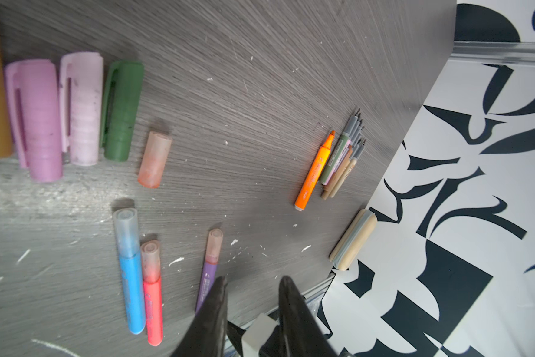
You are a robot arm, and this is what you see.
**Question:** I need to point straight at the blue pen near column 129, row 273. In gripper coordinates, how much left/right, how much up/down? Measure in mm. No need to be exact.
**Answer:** 100 millimetres left; 57 millimetres down

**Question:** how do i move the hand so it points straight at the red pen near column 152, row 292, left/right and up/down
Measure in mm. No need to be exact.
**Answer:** 93 millimetres left; 93 millimetres down

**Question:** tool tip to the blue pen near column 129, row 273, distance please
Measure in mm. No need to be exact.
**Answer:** 127 millimetres

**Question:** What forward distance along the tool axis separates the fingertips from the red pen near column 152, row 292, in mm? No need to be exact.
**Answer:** 64 millimetres

